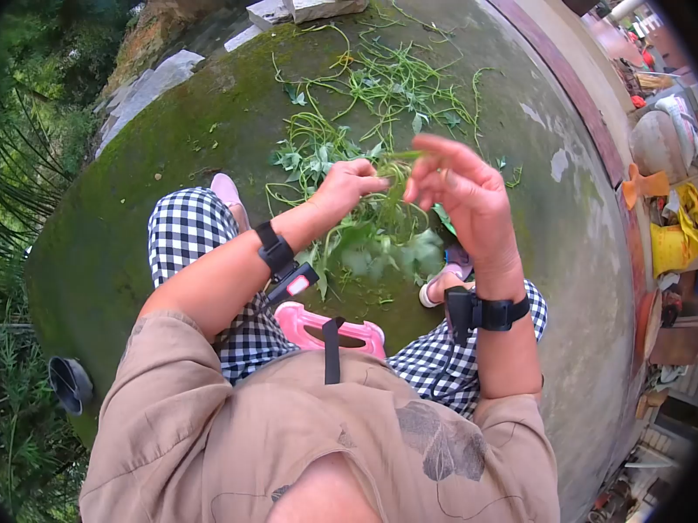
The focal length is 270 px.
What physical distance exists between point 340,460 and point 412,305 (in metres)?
0.71

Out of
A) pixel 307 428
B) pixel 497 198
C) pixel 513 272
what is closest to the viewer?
pixel 307 428

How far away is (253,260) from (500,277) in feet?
0.92

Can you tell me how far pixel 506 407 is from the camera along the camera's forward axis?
0.24 metres

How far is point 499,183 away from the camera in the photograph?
0.23 m

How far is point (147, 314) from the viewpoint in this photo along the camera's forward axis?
0.722ft

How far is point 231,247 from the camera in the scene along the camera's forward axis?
286 mm

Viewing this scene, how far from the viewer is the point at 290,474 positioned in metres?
0.15

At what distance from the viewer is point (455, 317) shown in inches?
12.00

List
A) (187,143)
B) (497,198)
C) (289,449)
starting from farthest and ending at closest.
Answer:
1. (187,143)
2. (497,198)
3. (289,449)

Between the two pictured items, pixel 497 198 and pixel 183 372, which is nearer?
pixel 183 372

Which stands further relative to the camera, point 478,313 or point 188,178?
point 188,178

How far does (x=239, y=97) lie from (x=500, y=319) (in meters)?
1.04

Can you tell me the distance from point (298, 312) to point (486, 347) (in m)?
0.54

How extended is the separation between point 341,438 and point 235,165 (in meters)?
0.87

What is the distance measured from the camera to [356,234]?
497 millimetres

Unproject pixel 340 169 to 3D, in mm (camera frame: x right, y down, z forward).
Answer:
(-10, -127, 357)

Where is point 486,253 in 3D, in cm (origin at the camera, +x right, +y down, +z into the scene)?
(14.7, -0.9, 26.1)

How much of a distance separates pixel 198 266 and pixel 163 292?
5.3 centimetres

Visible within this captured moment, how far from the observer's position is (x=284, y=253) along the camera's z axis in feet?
1.04

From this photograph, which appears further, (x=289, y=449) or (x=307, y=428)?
(x=307, y=428)

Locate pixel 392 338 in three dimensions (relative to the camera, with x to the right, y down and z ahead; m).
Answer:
(0.147, 0.254, 0.860)

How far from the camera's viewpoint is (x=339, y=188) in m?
0.34
